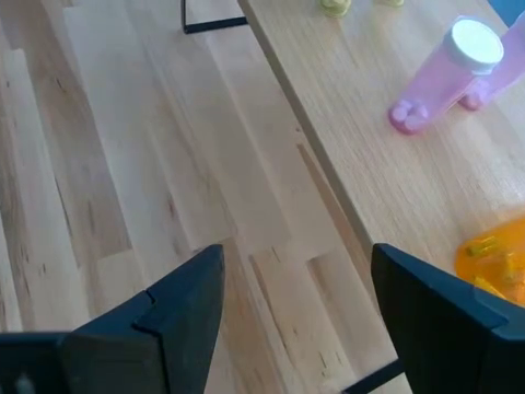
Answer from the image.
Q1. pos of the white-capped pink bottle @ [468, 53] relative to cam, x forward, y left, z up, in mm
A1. [154, -86, 64]

